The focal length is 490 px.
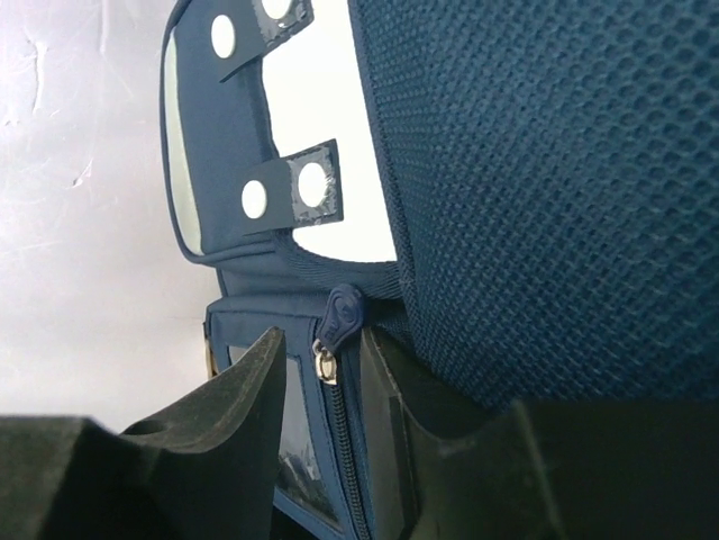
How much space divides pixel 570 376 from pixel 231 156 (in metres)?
0.15

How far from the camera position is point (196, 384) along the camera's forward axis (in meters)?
0.58

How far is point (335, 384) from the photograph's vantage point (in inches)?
6.31

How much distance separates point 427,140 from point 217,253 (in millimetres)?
149

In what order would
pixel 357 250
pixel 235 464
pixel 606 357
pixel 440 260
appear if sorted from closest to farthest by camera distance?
pixel 235 464 → pixel 606 357 → pixel 440 260 → pixel 357 250

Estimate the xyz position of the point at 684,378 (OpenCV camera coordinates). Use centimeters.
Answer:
(4.9, 1.6, 7.6)

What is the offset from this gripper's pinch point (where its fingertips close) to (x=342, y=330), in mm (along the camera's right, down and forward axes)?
(11, -1, 2)

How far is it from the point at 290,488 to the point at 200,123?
170 millimetres

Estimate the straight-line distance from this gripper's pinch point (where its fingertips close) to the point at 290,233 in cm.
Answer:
3.8

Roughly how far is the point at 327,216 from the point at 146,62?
0.41m

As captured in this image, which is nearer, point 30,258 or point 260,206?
point 260,206

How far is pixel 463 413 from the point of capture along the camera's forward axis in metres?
0.08

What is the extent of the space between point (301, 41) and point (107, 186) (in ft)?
1.29

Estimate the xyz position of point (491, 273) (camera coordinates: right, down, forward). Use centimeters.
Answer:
(2.6, 0.1, 9.8)

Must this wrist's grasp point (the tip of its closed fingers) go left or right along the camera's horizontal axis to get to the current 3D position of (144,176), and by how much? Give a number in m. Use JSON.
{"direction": "left", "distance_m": 0.203}

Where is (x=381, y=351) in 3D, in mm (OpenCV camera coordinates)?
(5, 19, 117)

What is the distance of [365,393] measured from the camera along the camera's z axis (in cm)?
11.9

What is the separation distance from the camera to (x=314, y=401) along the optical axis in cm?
17.5

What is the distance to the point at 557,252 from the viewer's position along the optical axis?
87 mm

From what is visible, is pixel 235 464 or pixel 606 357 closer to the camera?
pixel 235 464

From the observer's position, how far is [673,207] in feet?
0.23

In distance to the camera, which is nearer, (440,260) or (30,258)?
(440,260)

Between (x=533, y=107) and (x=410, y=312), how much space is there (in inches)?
2.17

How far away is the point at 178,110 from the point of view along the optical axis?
0.775ft

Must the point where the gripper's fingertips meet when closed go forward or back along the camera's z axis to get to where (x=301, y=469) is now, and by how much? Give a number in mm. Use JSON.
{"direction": "forward", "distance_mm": 54}

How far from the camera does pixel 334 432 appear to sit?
0.559 feet

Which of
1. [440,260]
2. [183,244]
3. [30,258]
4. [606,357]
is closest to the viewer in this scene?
[606,357]
